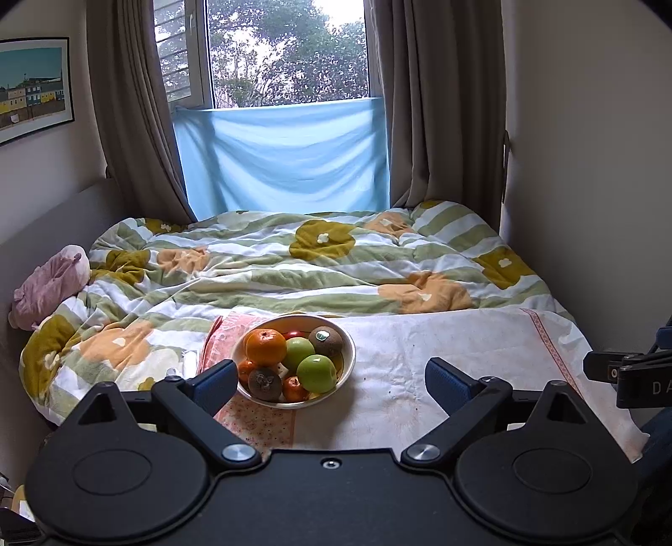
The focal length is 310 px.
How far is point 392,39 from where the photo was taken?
1056mm

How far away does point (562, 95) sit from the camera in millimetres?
780

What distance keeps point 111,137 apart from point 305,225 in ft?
4.098

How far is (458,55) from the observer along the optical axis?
1.065 m

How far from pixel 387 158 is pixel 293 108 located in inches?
22.72

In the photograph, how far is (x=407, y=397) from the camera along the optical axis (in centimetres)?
43.5

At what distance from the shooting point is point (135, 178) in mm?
1405

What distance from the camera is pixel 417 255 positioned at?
107.5 centimetres

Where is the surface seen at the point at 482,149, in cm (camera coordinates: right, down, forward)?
(77.1, -72.6, 135.0)

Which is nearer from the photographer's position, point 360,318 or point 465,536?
point 465,536

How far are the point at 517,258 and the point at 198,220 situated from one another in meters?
1.658

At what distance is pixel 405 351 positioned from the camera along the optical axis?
0.516 metres

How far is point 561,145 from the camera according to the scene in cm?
89.0

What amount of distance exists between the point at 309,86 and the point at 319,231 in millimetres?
861

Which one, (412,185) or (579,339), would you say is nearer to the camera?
(579,339)

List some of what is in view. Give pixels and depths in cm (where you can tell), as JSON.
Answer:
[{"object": "cream bowl", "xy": [347, 366], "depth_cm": 45.6}, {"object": "dark brown fruit", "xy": [265, 383], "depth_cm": 40.0}, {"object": "kiwi", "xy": [326, 341], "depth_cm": 48.6}, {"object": "pink plush", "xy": [51, 286]}, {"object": "white cloth", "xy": [392, 364], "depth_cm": 49.4}, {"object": "rumpled flowered quilt", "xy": [294, 261], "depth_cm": 115.2}]

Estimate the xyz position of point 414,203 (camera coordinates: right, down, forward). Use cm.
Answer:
(40.8, -43.0, 145.9)

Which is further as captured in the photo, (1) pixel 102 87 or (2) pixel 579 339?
(1) pixel 102 87
